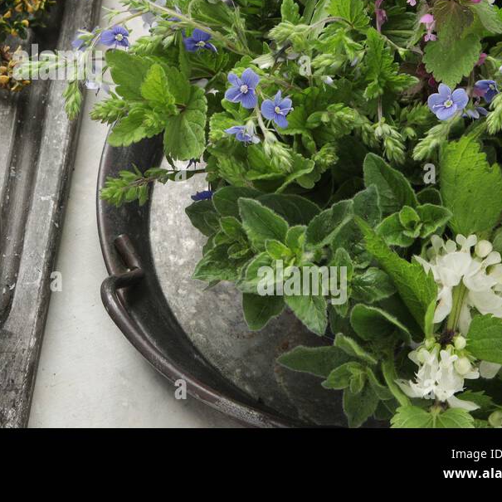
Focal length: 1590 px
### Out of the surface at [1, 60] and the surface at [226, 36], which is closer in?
The surface at [226, 36].

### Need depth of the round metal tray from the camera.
54.3 centimeters.

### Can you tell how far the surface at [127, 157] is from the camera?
56.0 centimeters.

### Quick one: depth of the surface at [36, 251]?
55.3 centimeters.

